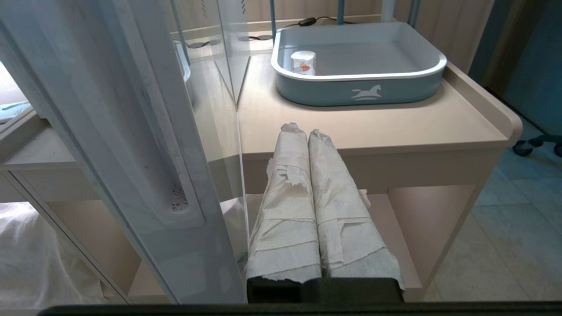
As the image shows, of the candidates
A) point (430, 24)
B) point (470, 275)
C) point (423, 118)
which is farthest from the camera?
point (470, 275)

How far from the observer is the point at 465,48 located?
40.65 inches

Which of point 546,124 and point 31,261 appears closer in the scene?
point 31,261

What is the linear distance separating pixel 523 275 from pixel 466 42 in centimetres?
98.0

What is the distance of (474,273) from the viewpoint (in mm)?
1190

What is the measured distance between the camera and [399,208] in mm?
913

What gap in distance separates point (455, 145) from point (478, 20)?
80.3cm

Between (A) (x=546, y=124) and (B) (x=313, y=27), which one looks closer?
(B) (x=313, y=27)

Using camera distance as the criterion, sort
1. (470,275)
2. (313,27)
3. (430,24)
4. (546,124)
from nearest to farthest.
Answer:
(313,27)
(430,24)
(470,275)
(546,124)

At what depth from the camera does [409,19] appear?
0.76m

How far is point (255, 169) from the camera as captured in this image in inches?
18.75

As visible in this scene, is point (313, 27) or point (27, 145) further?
point (313, 27)

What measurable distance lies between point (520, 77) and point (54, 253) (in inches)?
110.36

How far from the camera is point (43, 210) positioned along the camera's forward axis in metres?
0.56

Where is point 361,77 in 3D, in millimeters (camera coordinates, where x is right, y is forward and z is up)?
(142, 511, 146)

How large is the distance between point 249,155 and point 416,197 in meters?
0.55

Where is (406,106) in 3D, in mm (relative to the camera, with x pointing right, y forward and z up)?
(234, 534, 99)

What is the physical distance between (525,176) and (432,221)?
1.31m

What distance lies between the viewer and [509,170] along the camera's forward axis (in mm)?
1595

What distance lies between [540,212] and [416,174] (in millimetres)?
1403

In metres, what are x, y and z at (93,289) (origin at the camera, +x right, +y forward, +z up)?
(-0.527, 0.796, -0.364)

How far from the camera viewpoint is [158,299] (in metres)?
0.80

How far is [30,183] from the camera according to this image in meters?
0.51
